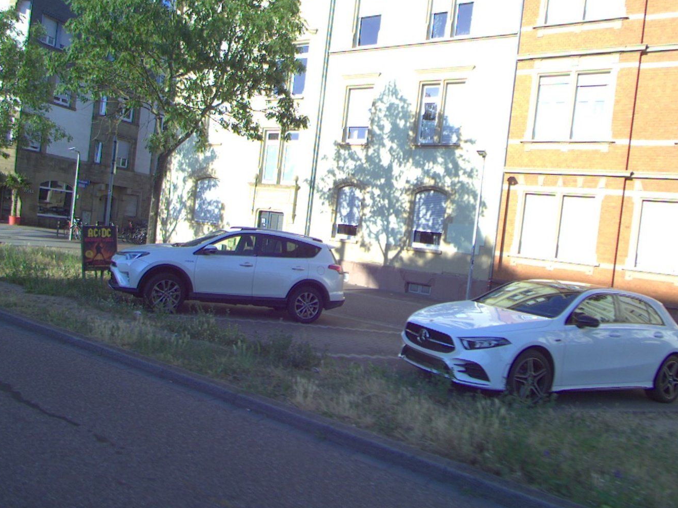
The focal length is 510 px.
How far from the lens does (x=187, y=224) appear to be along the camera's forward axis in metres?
23.9

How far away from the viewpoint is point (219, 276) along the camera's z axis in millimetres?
9170

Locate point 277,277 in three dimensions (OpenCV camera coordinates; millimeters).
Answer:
(-1160, 420, 9582)

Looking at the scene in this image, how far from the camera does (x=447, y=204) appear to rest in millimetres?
17425

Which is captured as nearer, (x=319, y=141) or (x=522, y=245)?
(x=522, y=245)

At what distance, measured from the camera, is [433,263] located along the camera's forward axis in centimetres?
1751

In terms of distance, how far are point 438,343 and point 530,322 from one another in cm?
111

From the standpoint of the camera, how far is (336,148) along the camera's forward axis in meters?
19.7

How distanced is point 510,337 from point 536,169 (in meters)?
11.3

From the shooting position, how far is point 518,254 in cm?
1590

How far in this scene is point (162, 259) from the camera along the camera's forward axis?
878cm

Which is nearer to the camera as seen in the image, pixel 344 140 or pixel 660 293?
pixel 660 293

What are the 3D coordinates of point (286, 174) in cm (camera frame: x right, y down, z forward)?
(-220, -319, 2102)

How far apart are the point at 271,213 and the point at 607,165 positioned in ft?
40.9

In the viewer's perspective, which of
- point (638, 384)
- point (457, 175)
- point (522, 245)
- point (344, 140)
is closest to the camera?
point (638, 384)

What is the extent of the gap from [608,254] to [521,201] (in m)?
2.90

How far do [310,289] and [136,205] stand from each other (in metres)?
36.4

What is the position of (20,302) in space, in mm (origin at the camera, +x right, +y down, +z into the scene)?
(-4881, 723, 7763)

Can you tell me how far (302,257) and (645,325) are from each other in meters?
5.91

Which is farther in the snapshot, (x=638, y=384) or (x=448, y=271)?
(x=448, y=271)

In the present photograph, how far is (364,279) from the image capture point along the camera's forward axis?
61.6 feet

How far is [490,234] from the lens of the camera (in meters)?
16.6

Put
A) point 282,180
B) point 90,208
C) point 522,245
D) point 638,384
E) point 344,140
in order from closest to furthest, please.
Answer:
1. point 638,384
2. point 522,245
3. point 344,140
4. point 282,180
5. point 90,208
